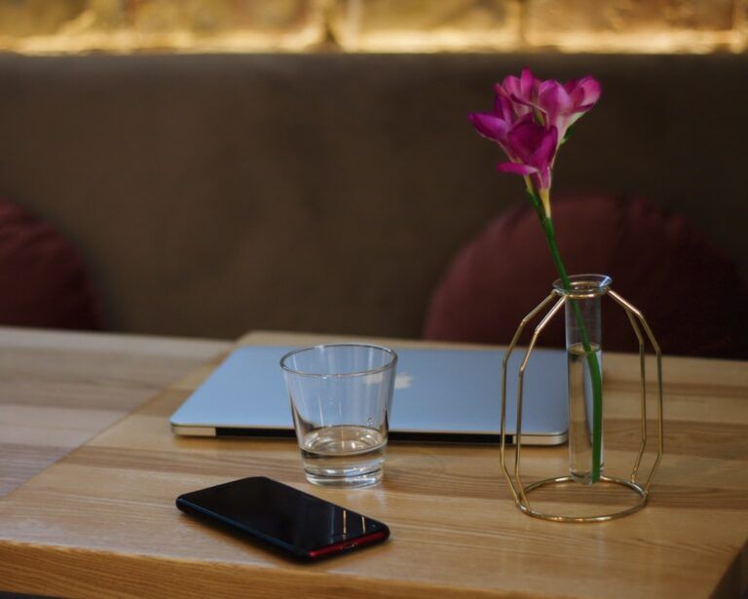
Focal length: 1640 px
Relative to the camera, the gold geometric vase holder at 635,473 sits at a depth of 111.9 cm.
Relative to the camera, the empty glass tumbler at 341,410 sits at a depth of 111.2 cm.
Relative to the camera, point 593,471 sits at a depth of 110.0 cm.
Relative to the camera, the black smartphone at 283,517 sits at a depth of 106.6 cm.
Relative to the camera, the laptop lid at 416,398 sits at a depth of 128.1 cm.
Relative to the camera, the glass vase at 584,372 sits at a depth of 108.3 cm.
